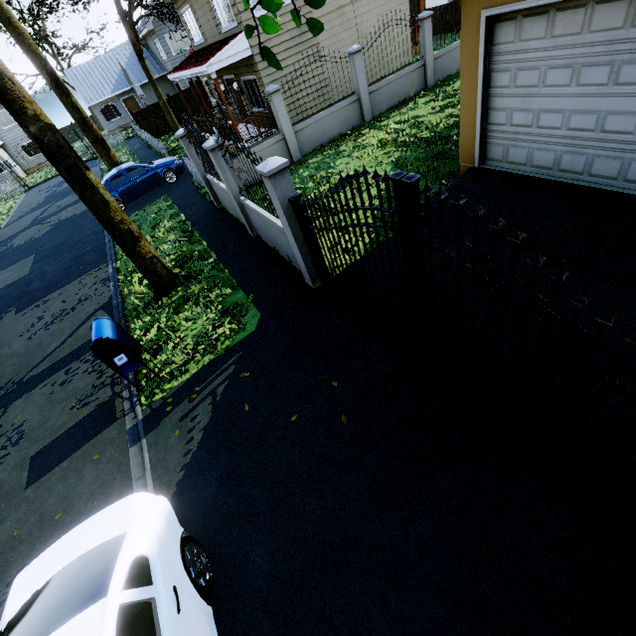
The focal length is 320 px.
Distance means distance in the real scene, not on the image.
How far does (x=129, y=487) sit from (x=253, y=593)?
2.60 m

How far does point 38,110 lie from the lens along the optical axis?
5.73m

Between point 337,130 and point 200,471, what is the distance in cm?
1236

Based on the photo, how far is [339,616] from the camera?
303 centimetres

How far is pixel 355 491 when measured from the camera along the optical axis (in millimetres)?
3711

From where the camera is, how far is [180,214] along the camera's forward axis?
12.1 meters

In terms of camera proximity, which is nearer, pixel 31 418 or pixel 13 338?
pixel 31 418

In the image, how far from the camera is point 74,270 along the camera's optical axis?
11617 mm

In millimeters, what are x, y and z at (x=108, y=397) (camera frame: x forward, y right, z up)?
(6320, -4158, -1570)

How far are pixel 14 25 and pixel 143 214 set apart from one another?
11769 millimetres

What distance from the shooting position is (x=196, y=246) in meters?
9.65

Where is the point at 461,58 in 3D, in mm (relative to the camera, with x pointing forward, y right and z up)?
(5898, 2664, 4820)

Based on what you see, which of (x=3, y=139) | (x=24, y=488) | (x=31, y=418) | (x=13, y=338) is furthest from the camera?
(x=3, y=139)

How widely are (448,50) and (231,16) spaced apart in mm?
8742

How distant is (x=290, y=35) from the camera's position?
1280 cm

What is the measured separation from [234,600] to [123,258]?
35.5 feet

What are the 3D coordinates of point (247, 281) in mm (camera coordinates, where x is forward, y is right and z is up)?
(7438, -1639, 848)

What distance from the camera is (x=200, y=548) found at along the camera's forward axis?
372cm

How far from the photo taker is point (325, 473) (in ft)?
13.0

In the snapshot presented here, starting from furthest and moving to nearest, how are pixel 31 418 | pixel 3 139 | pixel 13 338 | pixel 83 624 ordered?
1. pixel 3 139
2. pixel 13 338
3. pixel 31 418
4. pixel 83 624

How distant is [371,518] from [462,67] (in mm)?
7644

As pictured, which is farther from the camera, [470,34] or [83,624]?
[470,34]

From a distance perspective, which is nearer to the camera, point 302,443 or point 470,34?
point 302,443
